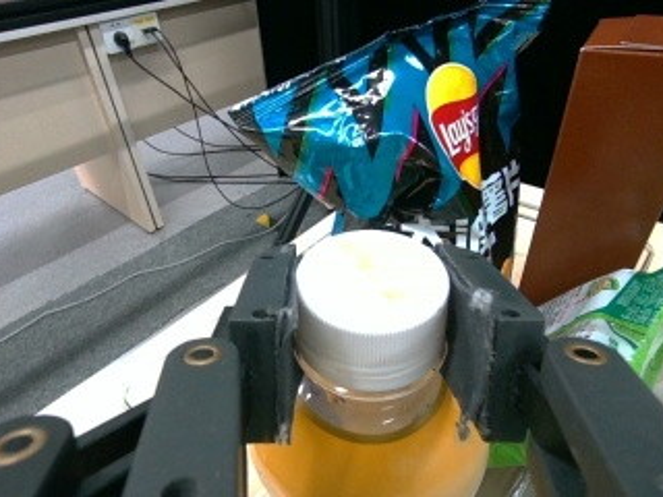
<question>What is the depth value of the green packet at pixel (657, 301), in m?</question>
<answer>0.161 metres.</answer>
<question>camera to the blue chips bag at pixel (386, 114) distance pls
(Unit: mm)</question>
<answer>176 millimetres.</answer>
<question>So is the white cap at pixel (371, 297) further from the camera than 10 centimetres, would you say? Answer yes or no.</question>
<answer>No.</answer>
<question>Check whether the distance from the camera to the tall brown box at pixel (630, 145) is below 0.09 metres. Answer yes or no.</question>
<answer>No.</answer>
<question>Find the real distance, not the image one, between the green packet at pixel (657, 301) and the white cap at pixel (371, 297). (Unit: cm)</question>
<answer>14.2 centimetres.</answer>
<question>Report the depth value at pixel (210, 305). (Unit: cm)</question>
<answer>35.2 centimetres.</answer>
